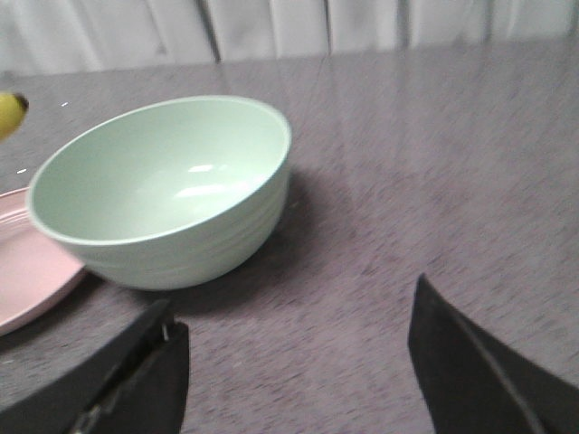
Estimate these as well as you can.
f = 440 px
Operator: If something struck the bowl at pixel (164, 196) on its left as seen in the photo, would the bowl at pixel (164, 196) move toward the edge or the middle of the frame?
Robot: The middle.
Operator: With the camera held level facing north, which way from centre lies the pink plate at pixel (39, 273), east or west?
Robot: West.
